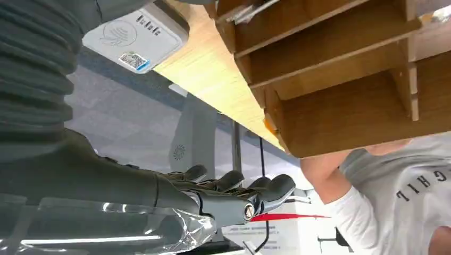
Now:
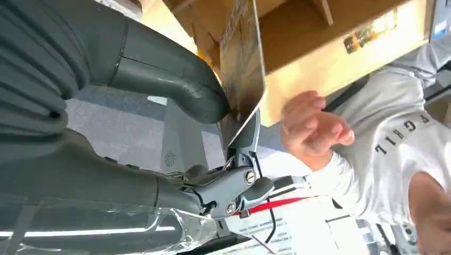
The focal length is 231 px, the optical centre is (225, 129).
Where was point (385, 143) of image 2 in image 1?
[407, 190]
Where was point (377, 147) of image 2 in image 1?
[399, 193]
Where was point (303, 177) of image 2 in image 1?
[305, 191]
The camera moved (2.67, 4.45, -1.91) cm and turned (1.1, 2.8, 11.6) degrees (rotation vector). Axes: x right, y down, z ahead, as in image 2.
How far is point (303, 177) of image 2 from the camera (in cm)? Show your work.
In image 1: (305, 191)
Lens distortion: small
Without the rotation = (305, 191) rotated by (-1.1, -2.8, -11.6) degrees = (304, 179)
Shift in y = 179 - 177 = 2 px, too small to triangulate
Depth ≈ 580.9 cm
